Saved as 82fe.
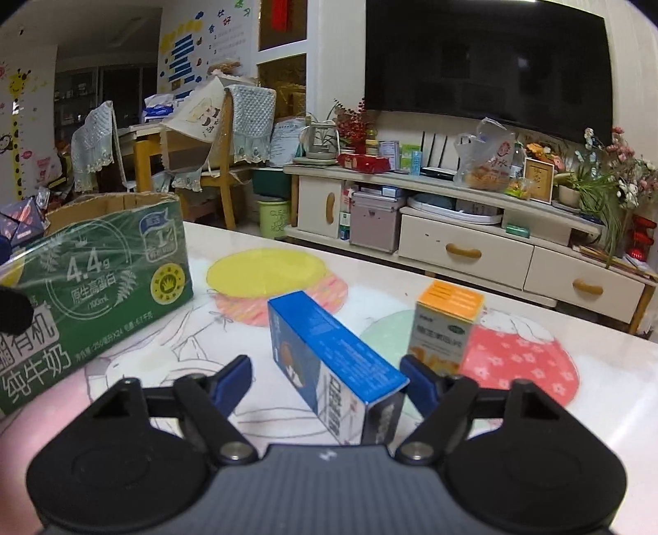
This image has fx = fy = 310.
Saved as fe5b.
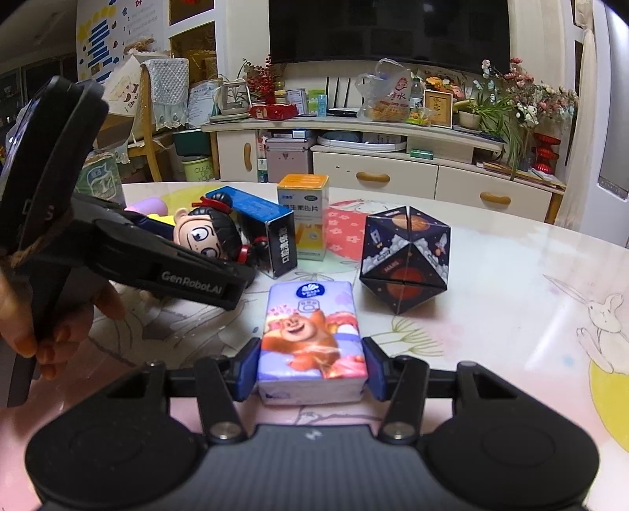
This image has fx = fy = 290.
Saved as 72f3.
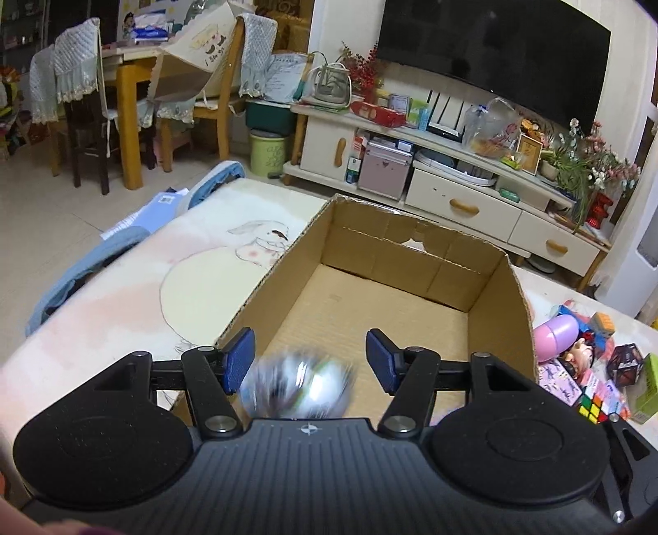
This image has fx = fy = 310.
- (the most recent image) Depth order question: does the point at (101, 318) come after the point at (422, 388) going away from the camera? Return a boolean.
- true
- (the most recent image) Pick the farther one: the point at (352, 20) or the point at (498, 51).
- the point at (352, 20)
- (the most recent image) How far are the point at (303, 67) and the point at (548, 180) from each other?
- about 1275 mm
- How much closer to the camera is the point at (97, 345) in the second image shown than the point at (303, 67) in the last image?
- 1119 mm
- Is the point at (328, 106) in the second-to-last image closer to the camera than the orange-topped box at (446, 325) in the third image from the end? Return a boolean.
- false
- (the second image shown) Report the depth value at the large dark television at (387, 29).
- about 932 mm
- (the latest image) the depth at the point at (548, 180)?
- about 1025 mm
